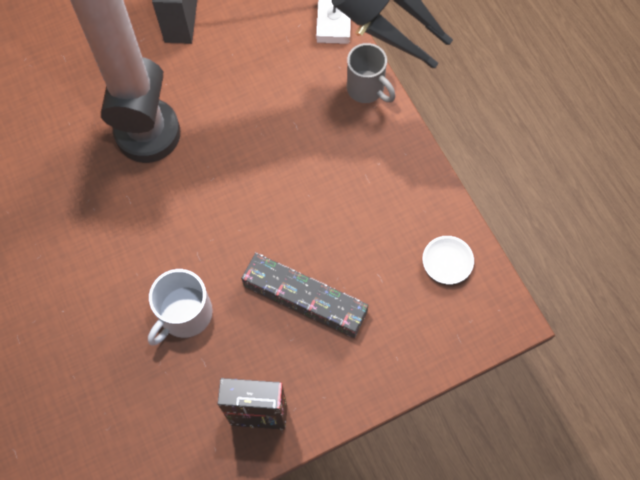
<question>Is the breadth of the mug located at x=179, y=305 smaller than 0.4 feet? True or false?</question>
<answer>True.</answer>
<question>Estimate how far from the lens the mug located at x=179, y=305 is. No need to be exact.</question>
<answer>5 feet.</answer>
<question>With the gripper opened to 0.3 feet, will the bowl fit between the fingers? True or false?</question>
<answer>True.</answer>
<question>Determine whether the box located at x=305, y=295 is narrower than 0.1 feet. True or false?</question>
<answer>False.</answer>
